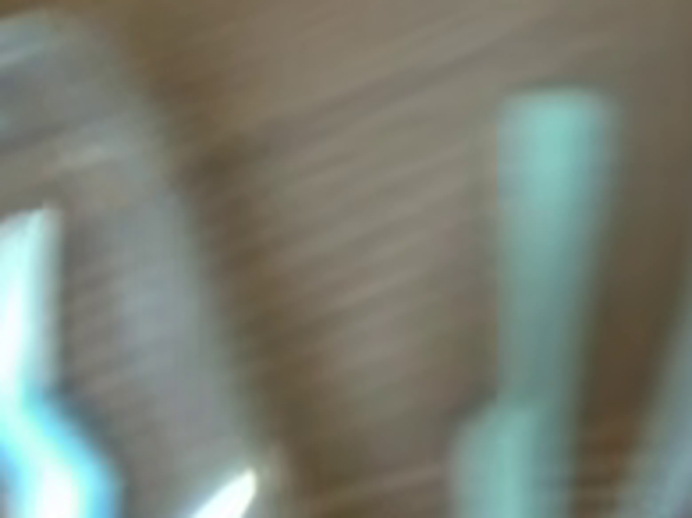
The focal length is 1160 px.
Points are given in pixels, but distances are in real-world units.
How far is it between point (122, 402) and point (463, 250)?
122 millimetres

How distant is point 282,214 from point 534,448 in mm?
106

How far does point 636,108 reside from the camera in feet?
1.169

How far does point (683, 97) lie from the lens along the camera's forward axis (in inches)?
13.96

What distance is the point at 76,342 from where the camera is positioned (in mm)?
381

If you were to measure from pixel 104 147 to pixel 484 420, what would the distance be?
0.494 feet

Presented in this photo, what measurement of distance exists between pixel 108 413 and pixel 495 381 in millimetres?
126

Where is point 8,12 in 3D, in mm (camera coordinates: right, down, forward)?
(-115, -84, 381)

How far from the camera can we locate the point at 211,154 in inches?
14.72

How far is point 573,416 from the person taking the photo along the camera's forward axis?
0.362 meters

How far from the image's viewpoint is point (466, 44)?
362mm

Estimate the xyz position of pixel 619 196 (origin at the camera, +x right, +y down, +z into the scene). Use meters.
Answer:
(0.083, -0.020, 0.358)

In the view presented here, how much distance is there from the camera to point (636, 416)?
14.16 inches

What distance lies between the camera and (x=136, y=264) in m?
0.378

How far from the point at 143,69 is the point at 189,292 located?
0.076 metres

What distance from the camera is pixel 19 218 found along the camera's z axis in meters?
0.382

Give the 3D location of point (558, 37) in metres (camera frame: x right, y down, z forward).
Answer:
(0.065, -0.069, 0.359)

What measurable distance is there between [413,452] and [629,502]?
66 mm
